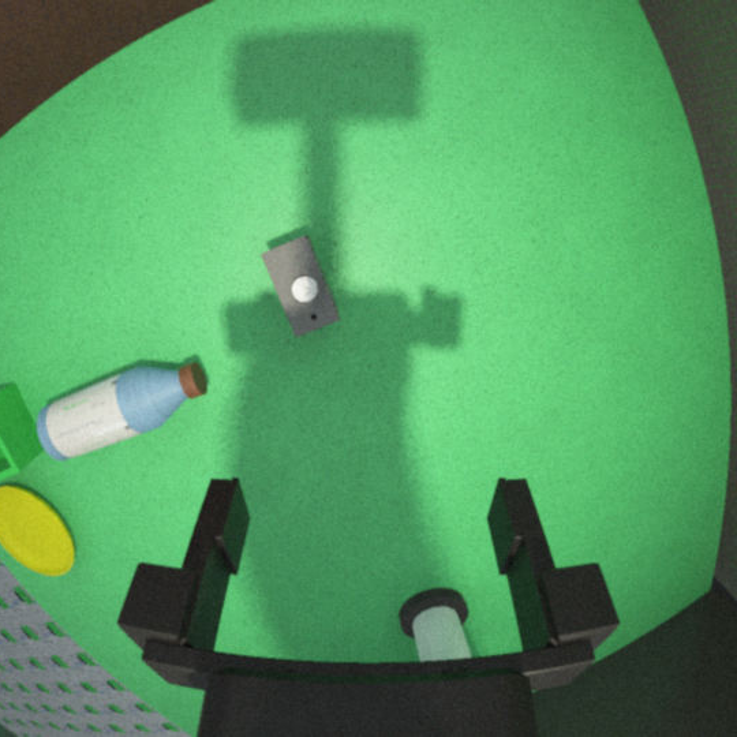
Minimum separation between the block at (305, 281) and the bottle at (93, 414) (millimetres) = 97
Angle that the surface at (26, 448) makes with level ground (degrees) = 90
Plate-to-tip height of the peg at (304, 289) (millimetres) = 8
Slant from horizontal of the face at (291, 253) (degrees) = 0
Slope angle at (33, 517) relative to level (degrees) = 0
